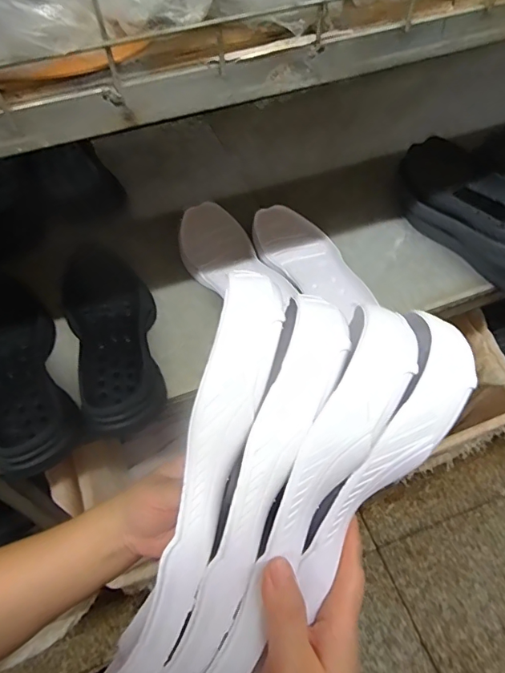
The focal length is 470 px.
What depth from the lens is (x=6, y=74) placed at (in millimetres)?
264

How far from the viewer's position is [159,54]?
289mm

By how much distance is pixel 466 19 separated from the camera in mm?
339

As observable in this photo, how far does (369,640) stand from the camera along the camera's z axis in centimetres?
119.3

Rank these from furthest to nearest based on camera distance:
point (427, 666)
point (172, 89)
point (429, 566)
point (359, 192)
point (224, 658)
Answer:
point (429, 566)
point (427, 666)
point (359, 192)
point (172, 89)
point (224, 658)

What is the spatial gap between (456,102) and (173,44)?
2.891ft

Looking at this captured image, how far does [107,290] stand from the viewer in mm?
667

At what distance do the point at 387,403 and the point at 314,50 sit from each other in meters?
0.239

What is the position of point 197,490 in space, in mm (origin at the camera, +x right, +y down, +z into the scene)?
(-31, 88, 268)

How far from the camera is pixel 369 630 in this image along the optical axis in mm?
1199

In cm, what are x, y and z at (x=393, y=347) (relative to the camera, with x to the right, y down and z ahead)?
(8.0, 0.6, 26.3)

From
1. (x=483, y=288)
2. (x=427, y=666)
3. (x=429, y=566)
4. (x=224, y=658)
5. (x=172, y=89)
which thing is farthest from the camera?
(x=429, y=566)

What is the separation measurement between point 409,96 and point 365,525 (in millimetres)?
1077

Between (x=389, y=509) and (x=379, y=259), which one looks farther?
(x=389, y=509)

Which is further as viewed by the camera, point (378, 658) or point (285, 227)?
point (378, 658)

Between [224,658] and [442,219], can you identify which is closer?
[224,658]

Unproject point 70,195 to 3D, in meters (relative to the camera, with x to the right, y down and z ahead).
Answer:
(-0.295, -0.228, 0.756)

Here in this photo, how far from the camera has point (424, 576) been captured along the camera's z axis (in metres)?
1.287

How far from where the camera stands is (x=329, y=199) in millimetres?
808

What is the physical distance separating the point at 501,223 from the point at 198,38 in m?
0.514

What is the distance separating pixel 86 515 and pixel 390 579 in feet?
3.768

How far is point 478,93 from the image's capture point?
3.201ft

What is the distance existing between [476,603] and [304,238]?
1120 mm
